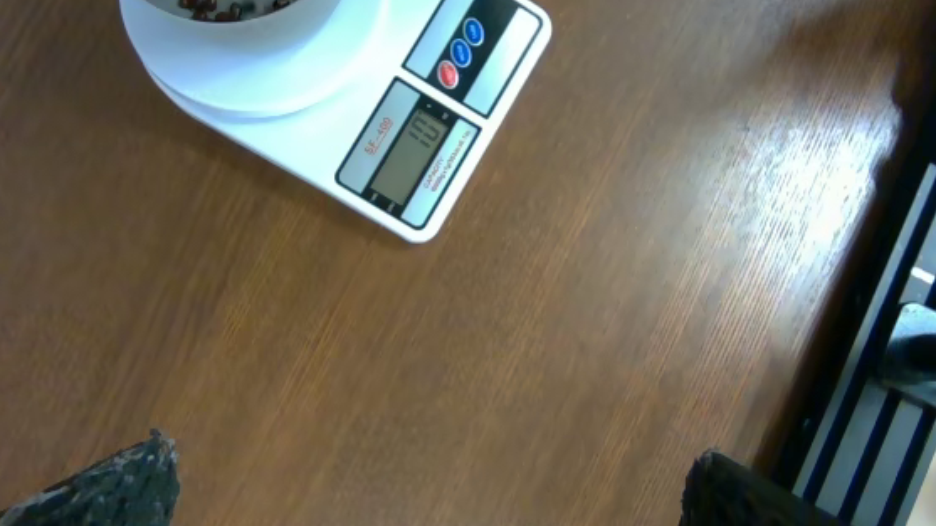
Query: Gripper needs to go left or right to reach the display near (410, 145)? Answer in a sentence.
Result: From the hand's current position, the display near (410, 145) is to the left.
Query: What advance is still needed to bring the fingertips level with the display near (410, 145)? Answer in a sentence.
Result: The remaining forward travel before the fingers are even with the display near (410, 145) is 231 mm.
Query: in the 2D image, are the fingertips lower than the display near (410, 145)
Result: Yes.
